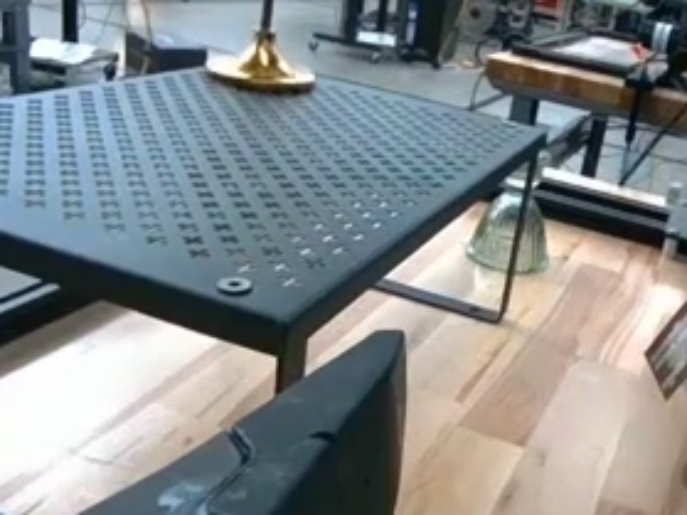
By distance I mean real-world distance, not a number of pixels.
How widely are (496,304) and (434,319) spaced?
56 millimetres

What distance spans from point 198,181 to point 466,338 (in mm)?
249

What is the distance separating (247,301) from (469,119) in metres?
0.298

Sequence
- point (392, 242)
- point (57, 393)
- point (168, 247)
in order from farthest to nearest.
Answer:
point (57, 393) → point (392, 242) → point (168, 247)

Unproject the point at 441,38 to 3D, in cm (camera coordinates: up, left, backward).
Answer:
(124.7, -56.5, -450.0)

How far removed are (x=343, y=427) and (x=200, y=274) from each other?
17.6 centimetres

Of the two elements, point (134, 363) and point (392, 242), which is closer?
point (392, 242)

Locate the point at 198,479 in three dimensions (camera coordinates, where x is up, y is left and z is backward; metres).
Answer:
(-0.018, 0.012, -0.070)

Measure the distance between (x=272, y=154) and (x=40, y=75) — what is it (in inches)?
150.67

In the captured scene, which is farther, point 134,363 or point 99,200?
point 134,363

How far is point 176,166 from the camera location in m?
0.344

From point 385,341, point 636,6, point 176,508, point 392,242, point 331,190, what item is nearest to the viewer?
point 176,508

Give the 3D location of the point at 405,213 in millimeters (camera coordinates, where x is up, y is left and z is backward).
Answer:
(18, -26, -323)

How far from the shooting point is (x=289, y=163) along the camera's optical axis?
368 millimetres

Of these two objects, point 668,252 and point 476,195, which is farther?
point 668,252

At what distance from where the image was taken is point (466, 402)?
44.9 cm

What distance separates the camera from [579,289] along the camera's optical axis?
613 mm

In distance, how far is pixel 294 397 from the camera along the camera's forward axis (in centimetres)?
8.7

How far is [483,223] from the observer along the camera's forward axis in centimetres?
65.2

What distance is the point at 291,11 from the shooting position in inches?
188.21

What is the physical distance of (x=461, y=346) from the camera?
1.674 ft

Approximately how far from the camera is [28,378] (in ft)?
1.448

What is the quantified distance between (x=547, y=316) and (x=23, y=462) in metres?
0.339
